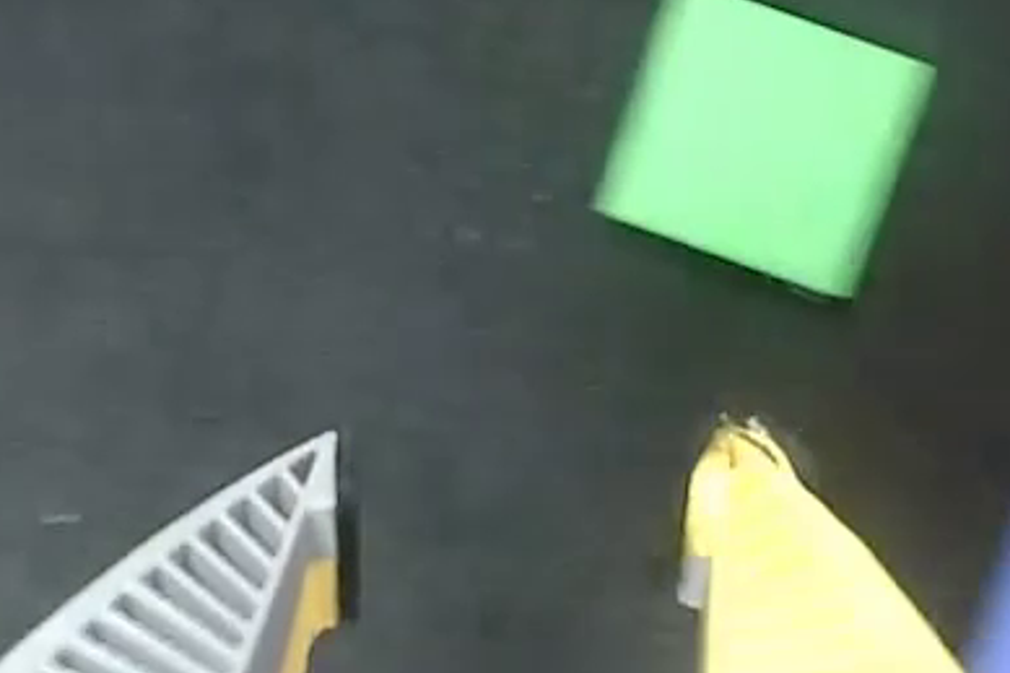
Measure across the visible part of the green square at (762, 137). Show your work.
Actual size ≈ 3.5 cm
Edge pixels: (718, 259), (806, 18)
Size in pixels = sqrt((806 - 718)^2 + (259 - 18)^2) = 257 px
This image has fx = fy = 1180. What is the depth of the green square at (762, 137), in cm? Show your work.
Depth = focal length * actual size / size in pixels = 1180 * 3.5 / 257 = 16.1 cm
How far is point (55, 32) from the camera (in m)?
0.180
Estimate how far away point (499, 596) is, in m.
0.180
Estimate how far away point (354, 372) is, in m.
0.179
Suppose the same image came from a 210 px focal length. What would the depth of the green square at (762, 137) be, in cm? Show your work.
Depth = focal length * actual size / size in pixels = 210 * 3.5 / 257 = 2.9 cm
